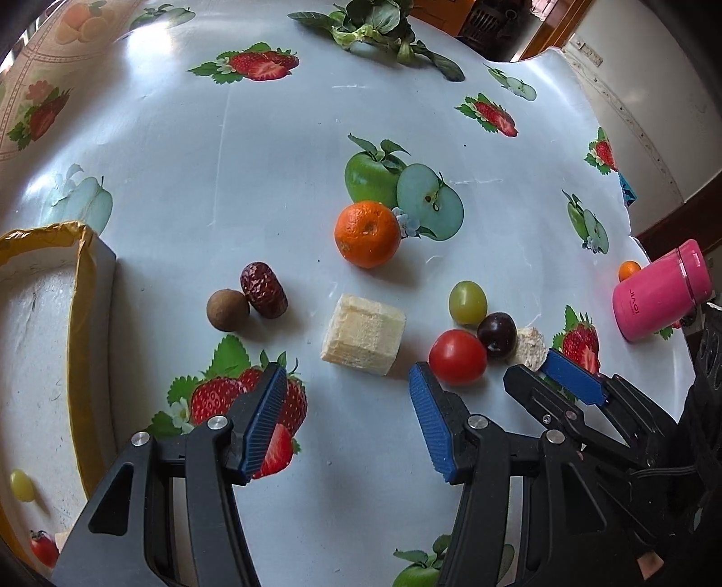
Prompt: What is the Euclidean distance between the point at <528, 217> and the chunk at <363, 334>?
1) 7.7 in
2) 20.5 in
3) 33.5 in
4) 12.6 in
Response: 1

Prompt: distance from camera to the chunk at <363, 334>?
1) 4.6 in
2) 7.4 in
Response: 1

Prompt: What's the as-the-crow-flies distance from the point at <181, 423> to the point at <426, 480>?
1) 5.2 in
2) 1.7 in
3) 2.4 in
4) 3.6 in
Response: 1

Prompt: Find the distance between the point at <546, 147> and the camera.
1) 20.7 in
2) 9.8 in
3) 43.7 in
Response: 2

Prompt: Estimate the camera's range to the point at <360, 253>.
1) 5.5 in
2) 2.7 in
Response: 1

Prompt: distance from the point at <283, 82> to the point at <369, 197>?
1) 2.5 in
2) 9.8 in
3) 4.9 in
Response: 3

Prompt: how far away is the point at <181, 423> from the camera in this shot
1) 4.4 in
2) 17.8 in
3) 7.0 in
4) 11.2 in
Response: 1

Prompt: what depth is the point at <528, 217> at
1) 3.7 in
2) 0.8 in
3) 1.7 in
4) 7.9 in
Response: 4

